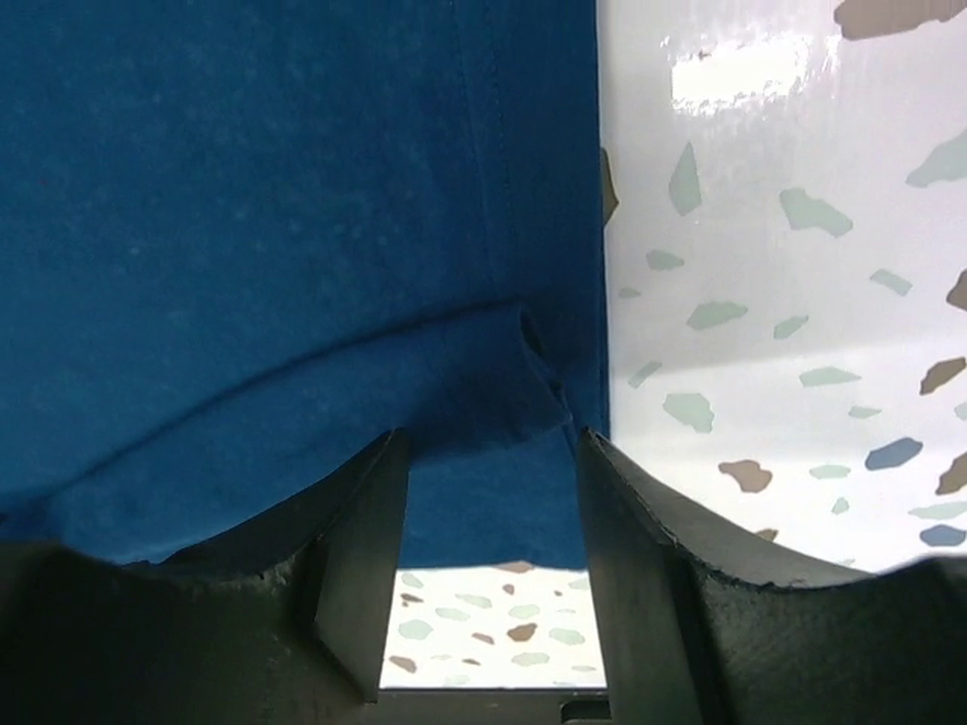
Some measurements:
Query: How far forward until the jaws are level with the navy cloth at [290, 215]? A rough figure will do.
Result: ~3 cm.
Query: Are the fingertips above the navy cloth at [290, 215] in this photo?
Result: No.
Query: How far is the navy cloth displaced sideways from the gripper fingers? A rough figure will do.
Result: 5 cm left.
